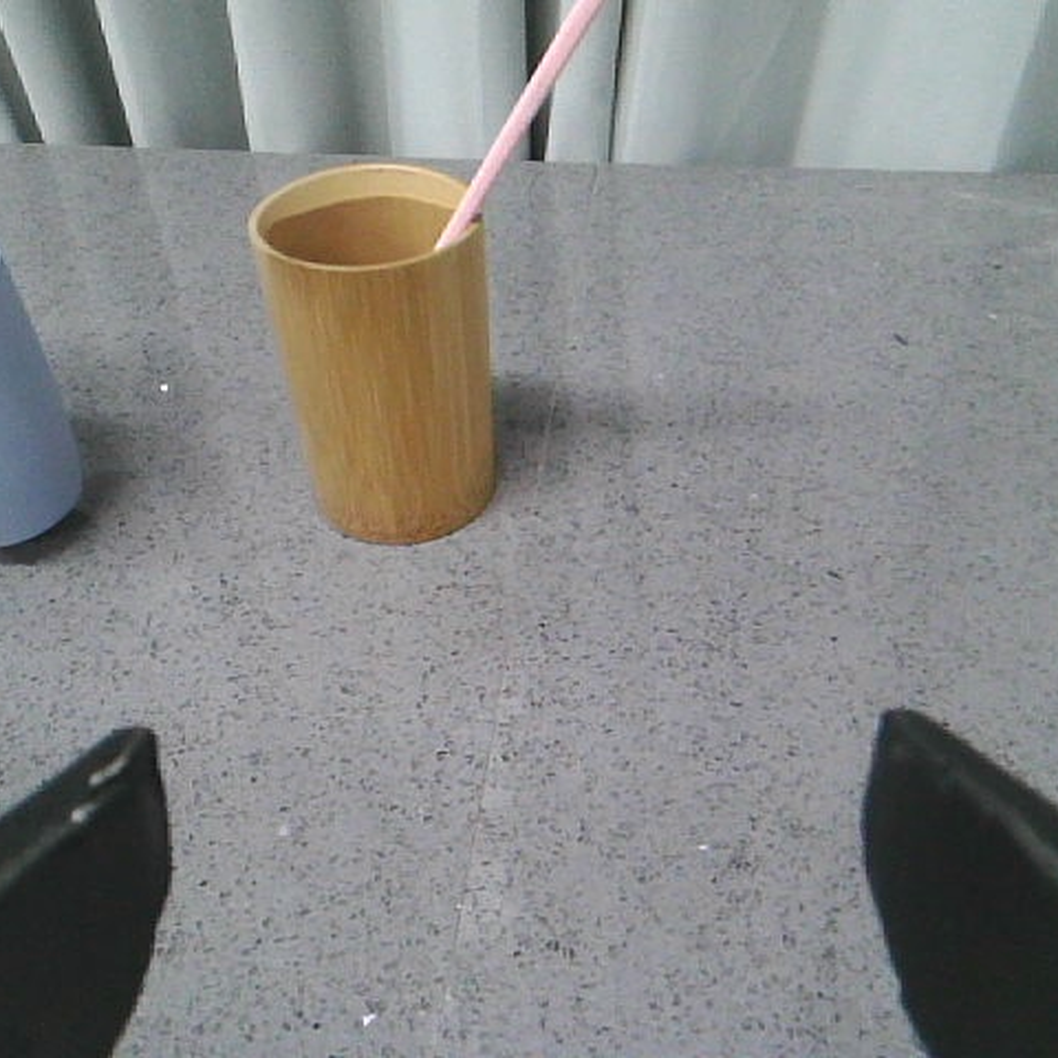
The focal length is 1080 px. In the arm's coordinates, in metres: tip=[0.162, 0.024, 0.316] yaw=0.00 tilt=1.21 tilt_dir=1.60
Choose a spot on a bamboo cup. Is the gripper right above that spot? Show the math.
Bamboo cup: at (380, 320)
Going straight down, the gripper lands: below the image
Offset right in the image ≈ -0.057 m
Offset up in the image ≈ 0.247 m
Image right, in the arm's axes = (cos(yaw), sin(yaw)) = (cos(0.00), sin(0.00)) = (1.000, 0.000)
Image up, in the arm's axes = (-sin(yaw), cos(yaw)) = (0.000, 1.000)
Move = offset right * image right + offset up * image up = -0.057 * (1.000, 0.000) + 0.247 * (0.000, 1.000) = (-0.057, 0.247) m
Goal = tip + move = (0.162, 0.024) + (-0.057, 0.247) = (0.105, 0.271) m
Length of the move = sqrt((-0.057)^2 + 0.247^2) = 0.253 m
Lined up (within 0.02 m)? 0.253 >= 0.02, so no
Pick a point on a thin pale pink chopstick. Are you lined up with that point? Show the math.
Thin pale pink chopstick: at (560, 42)
Going straight down, the gripper lands: below the image
Offset right in the image ≈ 0.010 m
Offset up in the image ≈ 0.276 m
Image right, in the arm's axes = (cos(yaw), sin(yaw)) = (cos(0.00), sin(0.00)) = (1.000, 0.000)
Image up, in the arm's axes = (-sin(yaw), cos(yaw)) = (0.000, 1.000)
Move = offset right * image right + offset up * image up = 0.010 * (1.000, 0.000) + 0.276 * (0.000, 1.000) = (0.010, 0.276) m
Goal = tip + move = (0.162, 0.024) + (0.010, 0.276) = (0.172, 0.300) m
Length of the move = sqrt(0.010^2 + 0.276^2) = 0.276 m
Lined up (within 0.02 m)? 0.276 >= 0.02, so no
